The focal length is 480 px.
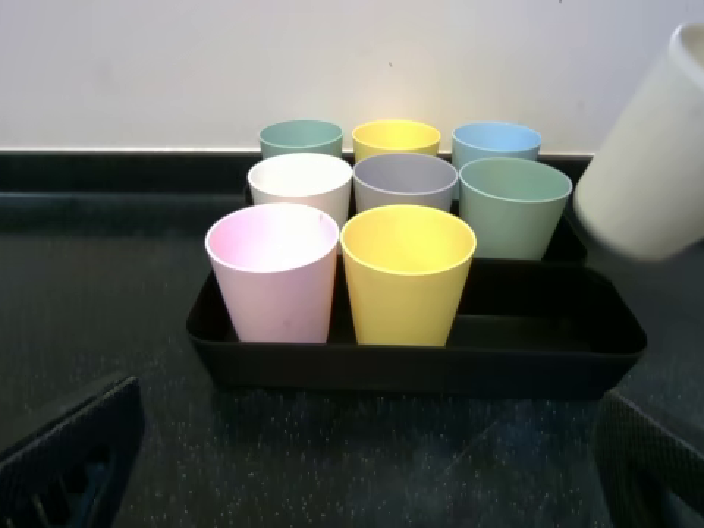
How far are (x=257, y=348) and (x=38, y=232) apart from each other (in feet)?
1.070

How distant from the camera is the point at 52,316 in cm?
35.4

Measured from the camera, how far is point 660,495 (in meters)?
0.069

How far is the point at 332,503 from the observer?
0.762ft

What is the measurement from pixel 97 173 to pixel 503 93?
16.78 inches

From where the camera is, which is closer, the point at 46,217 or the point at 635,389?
the point at 635,389

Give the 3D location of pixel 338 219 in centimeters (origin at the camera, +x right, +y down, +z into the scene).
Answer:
(-1.0, -3.3, 35.0)

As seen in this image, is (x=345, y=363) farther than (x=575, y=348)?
No

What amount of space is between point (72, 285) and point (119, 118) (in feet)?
0.654

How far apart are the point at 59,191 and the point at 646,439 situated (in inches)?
22.90

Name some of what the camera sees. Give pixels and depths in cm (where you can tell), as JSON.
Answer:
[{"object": "pink cup", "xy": [275, 270]}, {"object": "yellow cup", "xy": [408, 270]}, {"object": "white cup", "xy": [694, 144]}, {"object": "tray", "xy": [414, 361], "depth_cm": 26.7}]

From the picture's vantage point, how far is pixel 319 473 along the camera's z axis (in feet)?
0.808

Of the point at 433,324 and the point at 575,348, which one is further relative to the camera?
the point at 575,348

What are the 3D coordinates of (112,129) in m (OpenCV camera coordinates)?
(-0.253, -0.142, 0.495)

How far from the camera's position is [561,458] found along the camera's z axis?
0.254 meters

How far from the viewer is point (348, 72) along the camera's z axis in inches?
18.00

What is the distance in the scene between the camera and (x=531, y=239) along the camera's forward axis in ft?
1.123

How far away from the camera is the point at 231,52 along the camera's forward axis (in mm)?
453
